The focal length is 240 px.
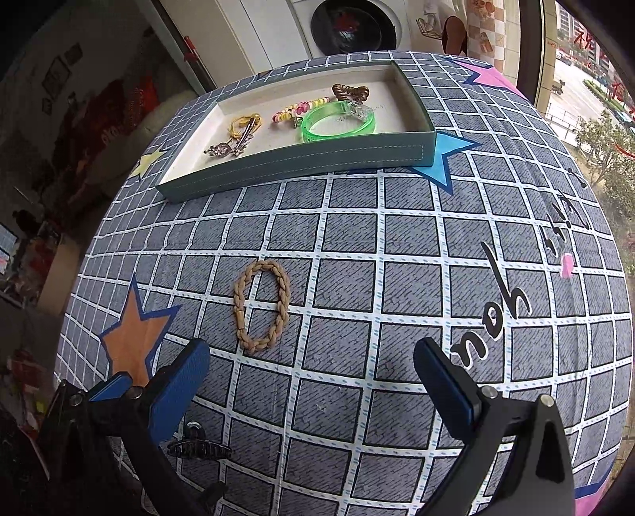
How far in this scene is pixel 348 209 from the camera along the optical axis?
17.9 centimetres

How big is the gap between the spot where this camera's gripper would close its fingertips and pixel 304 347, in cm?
1.9

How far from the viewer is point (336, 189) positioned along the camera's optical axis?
0.629ft

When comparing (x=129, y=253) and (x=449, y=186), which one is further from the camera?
(x=129, y=253)

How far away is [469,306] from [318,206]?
131 millimetres

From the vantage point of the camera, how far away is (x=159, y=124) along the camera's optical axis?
0.87 m

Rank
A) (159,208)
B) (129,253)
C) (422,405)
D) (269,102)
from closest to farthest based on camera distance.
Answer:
(422,405), (129,253), (159,208), (269,102)

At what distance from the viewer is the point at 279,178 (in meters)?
0.21

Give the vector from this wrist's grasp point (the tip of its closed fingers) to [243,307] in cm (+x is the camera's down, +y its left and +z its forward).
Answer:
(-1.1, 4.9, 3.9)

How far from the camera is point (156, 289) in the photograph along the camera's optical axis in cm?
20.5

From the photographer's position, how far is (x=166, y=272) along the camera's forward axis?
0.21m

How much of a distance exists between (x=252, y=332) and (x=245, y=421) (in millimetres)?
62

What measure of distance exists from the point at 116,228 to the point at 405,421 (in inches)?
17.44

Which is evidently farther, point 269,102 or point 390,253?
point 269,102

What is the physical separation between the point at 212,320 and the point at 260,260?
5.9 cm

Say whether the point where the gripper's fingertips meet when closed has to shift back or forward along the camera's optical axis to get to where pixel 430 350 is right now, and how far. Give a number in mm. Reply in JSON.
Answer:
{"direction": "back", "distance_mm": 38}

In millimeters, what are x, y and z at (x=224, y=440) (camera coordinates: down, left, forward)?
(116, 59, 130)

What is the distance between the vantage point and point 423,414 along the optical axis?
10.8 cm

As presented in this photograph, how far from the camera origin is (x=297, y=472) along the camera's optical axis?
111 mm

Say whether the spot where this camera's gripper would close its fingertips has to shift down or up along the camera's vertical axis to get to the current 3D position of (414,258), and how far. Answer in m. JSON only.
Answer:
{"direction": "up", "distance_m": 0.045}

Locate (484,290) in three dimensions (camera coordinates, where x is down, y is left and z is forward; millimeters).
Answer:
(12, -110, 125)

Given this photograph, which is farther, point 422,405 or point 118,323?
point 118,323

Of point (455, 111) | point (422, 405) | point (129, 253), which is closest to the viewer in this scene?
point (422, 405)

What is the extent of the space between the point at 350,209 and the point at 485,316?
4.78 inches

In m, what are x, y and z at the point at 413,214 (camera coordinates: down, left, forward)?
(-0.041, -0.074, 0.162)

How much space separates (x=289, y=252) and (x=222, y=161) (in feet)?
0.57

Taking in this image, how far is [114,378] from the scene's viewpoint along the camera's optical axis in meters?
0.12
